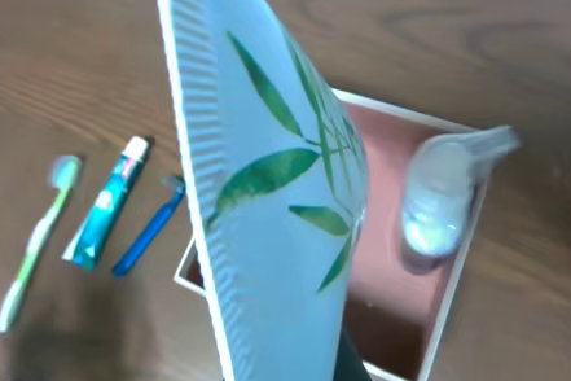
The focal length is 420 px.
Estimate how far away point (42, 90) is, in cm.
52.0
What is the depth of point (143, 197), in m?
0.445
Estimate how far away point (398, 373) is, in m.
0.345
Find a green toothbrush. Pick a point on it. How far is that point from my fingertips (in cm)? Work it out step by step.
Where the fingertips would meet: at (295, 334), depth ≈ 9.5 cm
Green toothbrush: at (69, 163), depth ≈ 45.7 cm
Forward = object depth − fingertip depth = 45.7 − 9.5 = 36.2 cm
Right of the fingertips ≈ -24.8 cm
Down from the fingertips ≈ -5.2 cm
Total distance = √(forward² + right² + down²) = √(36.2² + (-24.8)² + (-5.2)²) = 44.2 cm
